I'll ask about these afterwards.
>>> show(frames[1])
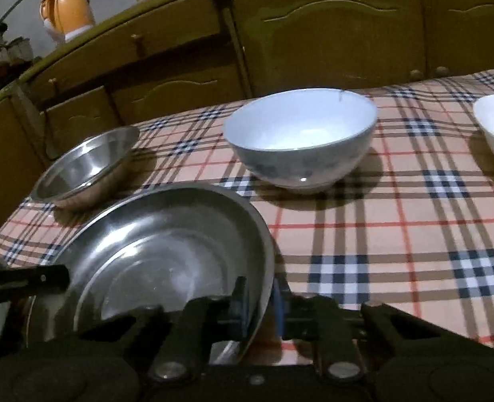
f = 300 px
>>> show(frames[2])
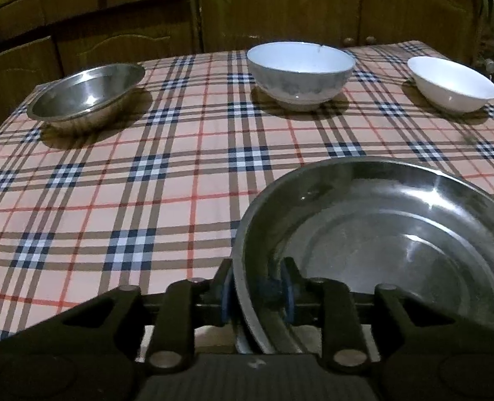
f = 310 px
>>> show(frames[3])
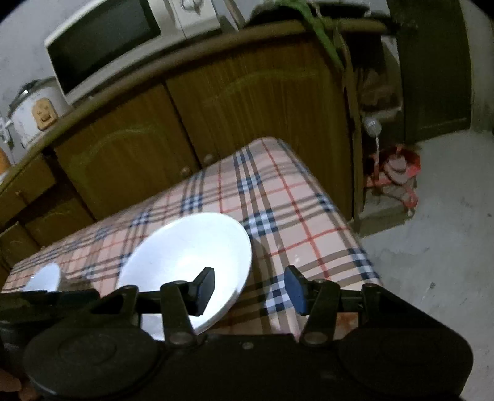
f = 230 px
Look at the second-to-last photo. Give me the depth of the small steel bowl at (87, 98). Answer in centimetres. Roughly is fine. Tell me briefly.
It's about 39 centimeters away.
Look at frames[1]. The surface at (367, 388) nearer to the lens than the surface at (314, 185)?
yes
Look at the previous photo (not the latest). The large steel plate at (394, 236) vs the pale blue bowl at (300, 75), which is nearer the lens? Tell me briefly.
The large steel plate is in front.
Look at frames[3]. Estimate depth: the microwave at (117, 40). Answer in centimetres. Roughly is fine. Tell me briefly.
35 centimeters.
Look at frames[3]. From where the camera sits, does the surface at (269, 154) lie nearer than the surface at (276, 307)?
no
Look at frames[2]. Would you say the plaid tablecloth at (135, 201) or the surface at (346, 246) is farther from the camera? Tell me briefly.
The plaid tablecloth at (135, 201).
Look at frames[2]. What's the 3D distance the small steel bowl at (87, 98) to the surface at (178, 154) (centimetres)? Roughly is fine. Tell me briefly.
Roughly 20 centimeters in a straight line.
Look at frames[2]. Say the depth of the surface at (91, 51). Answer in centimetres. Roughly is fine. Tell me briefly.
64 centimeters or so.
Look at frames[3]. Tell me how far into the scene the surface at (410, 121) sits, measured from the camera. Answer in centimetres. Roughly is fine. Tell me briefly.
Estimated at 96 centimeters.
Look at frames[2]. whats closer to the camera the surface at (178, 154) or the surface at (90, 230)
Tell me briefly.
The surface at (90, 230) is nearer the lens.
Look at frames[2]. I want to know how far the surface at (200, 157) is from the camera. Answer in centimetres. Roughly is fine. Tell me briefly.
Estimated at 30 centimeters.
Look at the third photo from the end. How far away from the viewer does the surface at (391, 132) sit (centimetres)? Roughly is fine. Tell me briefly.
It's about 29 centimeters away.
